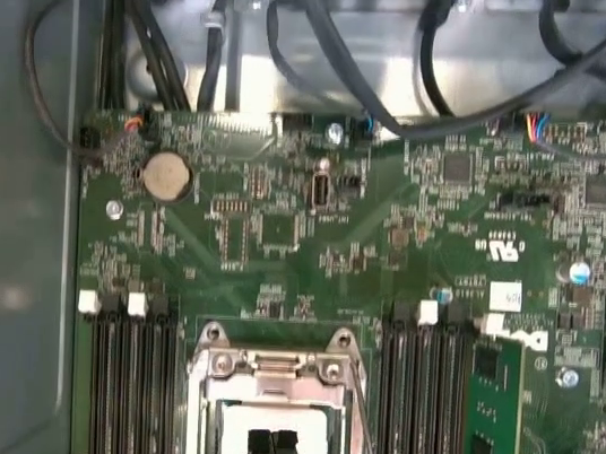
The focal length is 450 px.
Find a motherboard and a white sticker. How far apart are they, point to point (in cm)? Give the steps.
Motherboard: at (302, 251), depth ≈ 19.2 cm
White sticker: at (505, 294), depth ≈ 18.6 cm
Gap in the image plane ≈ 8.6 cm
Depth gap = 19.2 - 18.6 = 0.6 cm
Total distance = √(gap in the image plane² + depth gap²) = √(8.6² + 0.6²) = 8.6 cm
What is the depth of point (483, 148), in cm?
18.7
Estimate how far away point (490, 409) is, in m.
0.166
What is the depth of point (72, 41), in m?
0.189
